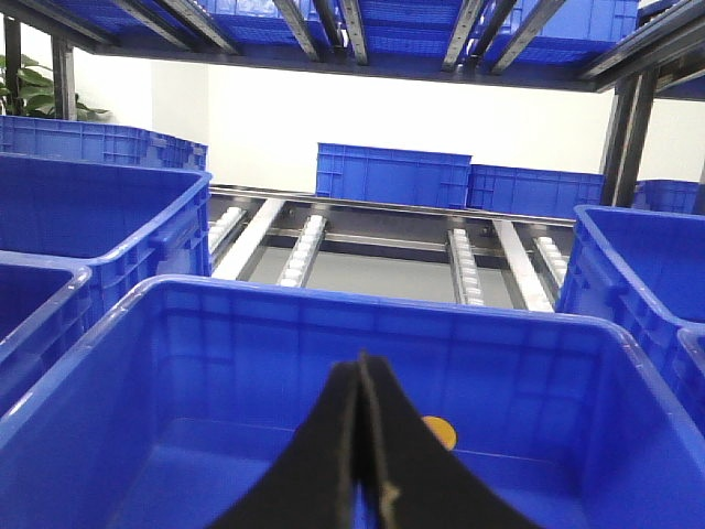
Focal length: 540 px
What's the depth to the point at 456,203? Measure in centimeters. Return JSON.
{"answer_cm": 155}
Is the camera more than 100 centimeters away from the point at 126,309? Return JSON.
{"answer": false}
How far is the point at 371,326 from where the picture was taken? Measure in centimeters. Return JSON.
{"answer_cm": 49}
